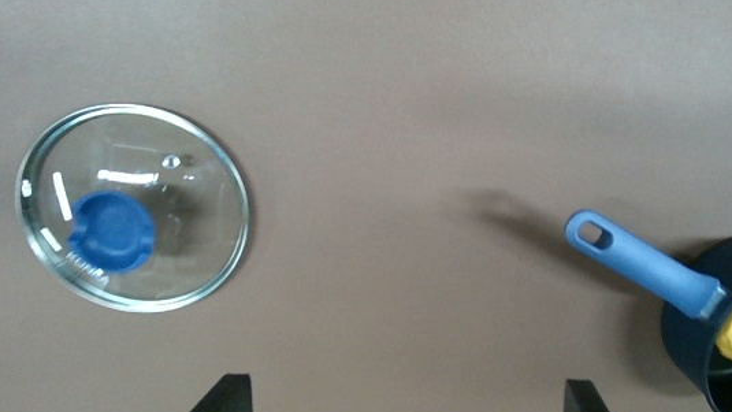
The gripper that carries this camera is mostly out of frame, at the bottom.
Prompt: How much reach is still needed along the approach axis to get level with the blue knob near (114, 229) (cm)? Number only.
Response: 21.7

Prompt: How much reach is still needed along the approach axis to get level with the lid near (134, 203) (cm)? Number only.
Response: 21.4

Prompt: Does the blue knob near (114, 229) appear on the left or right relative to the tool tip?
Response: left

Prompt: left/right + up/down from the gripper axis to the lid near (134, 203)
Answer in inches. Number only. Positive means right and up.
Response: [-8.2, 1.9]

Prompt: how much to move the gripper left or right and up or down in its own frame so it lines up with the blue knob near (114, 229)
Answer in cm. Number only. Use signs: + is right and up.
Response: [-22.6, 2.8]

